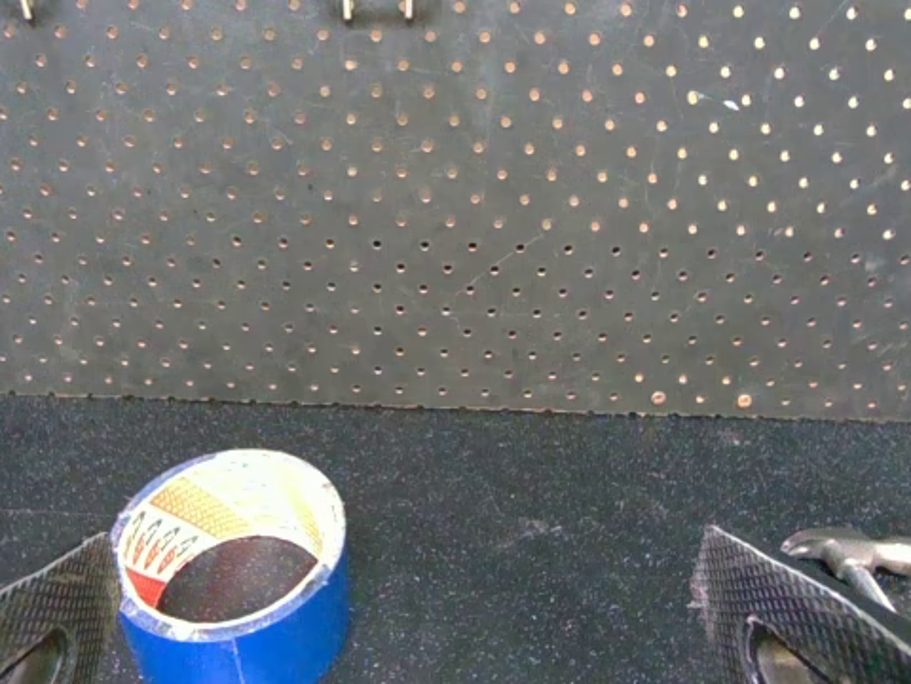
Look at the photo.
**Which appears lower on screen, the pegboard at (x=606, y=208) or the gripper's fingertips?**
the gripper's fingertips

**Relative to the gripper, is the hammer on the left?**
no

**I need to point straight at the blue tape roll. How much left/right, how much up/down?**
left: 4.5 cm, down: 11.6 cm

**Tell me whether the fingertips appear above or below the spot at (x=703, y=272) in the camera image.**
below

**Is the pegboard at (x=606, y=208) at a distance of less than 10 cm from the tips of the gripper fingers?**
no

